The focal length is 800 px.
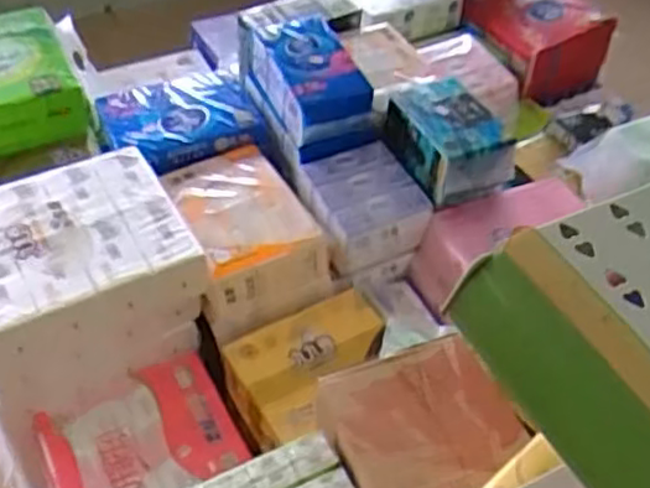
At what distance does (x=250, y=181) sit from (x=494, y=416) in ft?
2.194

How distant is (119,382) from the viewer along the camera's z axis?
1346mm

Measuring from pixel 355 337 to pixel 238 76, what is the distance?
2.219 feet

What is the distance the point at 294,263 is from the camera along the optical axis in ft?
4.458

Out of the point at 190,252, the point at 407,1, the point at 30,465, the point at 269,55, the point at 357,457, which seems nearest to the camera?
the point at 357,457

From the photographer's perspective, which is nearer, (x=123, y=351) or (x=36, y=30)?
(x=123, y=351)

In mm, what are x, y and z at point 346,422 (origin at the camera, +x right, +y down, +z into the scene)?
(26, 223, 1002)

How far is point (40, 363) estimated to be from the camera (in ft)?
4.127

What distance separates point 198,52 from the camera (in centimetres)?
203.5

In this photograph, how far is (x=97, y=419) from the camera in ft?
4.369

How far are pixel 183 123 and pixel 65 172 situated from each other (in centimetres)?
29.4

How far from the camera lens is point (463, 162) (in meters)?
1.385

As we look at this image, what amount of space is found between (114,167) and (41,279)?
0.272 m

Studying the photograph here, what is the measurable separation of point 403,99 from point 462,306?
1.237 meters

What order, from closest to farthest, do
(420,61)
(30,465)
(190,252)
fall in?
(190,252)
(30,465)
(420,61)

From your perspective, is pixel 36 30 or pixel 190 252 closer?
pixel 190 252

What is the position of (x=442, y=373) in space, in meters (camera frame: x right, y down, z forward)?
(0.156, 0.171, 1.064)

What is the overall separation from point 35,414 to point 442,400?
708 millimetres

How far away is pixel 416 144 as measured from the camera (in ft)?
4.743

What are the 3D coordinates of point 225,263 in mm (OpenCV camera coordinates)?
(-163, 32, 1327)

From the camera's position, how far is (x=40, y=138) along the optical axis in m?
1.708

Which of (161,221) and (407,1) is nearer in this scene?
(161,221)

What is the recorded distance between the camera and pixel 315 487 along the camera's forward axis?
987 mm
